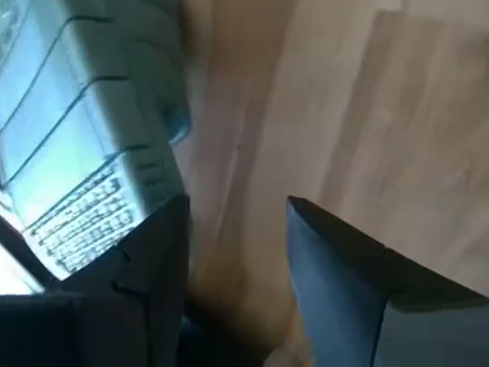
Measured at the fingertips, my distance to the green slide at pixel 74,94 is 73 mm.
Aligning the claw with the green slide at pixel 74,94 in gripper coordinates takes 56 mm to the left and 25 mm up.
